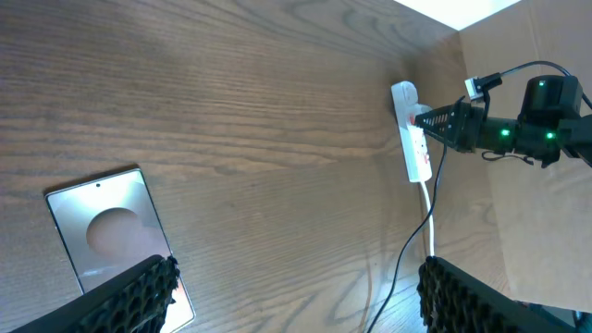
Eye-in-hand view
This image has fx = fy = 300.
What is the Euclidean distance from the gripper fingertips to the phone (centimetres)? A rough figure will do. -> 25
